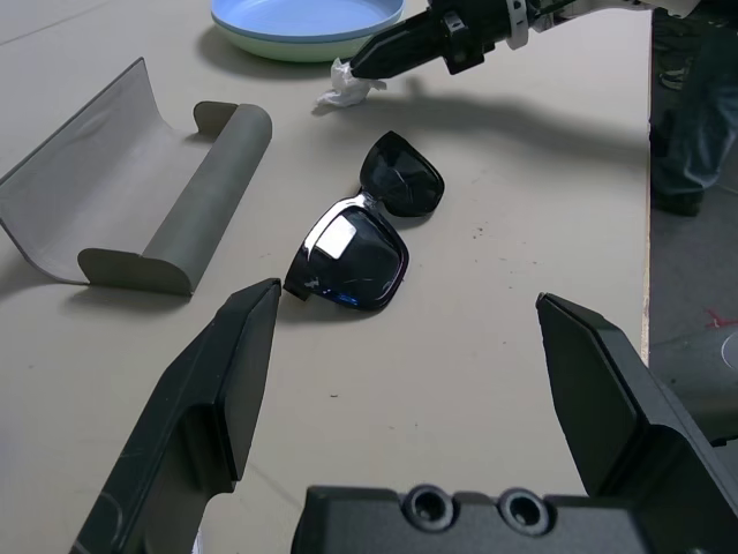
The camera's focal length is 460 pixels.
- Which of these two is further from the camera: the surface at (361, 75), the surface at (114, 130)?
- the surface at (361, 75)
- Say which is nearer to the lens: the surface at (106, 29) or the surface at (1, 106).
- the surface at (1, 106)
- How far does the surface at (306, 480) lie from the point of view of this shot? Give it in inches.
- 7.1in
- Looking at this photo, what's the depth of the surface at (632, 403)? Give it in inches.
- 3.2in
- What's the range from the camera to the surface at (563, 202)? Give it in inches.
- 11.7in
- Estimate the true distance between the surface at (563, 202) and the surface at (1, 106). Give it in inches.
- 17.1in
